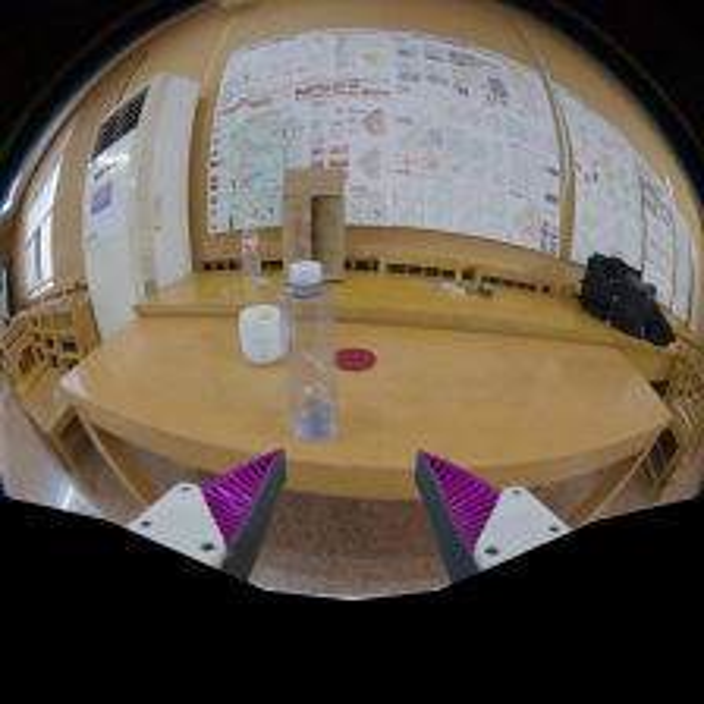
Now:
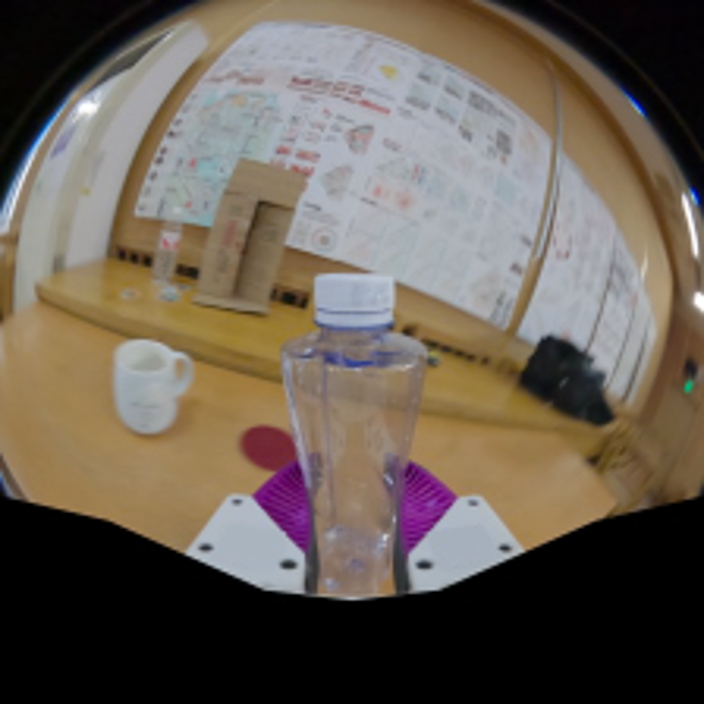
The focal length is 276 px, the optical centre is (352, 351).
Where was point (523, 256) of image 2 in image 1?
[553, 185]
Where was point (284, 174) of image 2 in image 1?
[324, 171]
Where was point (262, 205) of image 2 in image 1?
[316, 200]
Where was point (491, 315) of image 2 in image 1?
[541, 245]
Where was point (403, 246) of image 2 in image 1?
[444, 201]
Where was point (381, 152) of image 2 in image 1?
[397, 128]
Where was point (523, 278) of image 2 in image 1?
[560, 206]
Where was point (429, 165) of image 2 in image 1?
[441, 127]
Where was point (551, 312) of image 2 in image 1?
[597, 234]
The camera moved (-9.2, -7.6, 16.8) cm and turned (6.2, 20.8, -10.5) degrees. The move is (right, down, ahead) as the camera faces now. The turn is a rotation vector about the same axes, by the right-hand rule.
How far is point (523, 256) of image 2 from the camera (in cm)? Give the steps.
Match in image 1: (553, 185)
Lens distortion: too large to triangulate
Depth by eye ≈ 103.3 cm
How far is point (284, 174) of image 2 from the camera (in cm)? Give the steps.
Match in image 1: (324, 171)
Lens distortion: too large to triangulate
Depth by eye ≈ 62.6 cm
